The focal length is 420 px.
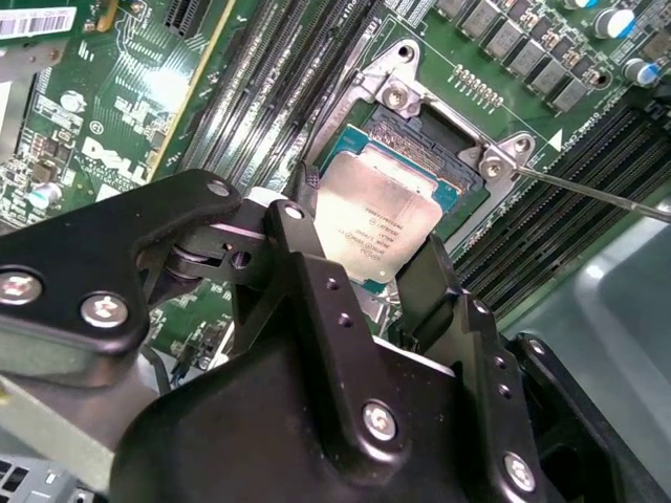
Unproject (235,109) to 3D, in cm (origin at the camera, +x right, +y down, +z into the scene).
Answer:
(-3.6, -5.1, 15.3)

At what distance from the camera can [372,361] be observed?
0.07 metres

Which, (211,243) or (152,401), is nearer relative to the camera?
(152,401)

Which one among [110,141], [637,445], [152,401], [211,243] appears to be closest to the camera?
[152,401]

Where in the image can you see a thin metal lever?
(591, 190)

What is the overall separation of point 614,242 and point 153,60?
0.20m

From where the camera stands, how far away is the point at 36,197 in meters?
0.17

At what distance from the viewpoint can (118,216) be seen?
82mm

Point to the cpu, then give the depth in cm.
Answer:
[380, 215], 14.9 cm

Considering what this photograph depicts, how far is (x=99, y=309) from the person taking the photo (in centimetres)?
6.2

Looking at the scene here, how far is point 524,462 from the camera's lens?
0.07 meters

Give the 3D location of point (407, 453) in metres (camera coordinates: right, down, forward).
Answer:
(0.011, 0.031, 0.063)

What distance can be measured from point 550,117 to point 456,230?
5.5cm

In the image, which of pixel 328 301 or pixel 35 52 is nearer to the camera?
pixel 328 301

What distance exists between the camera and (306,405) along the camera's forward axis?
0.07m

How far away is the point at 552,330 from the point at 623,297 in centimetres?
3.2

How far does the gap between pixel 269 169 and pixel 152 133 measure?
0.05 meters

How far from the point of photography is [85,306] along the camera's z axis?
0.06 meters

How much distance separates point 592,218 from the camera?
17.1 cm
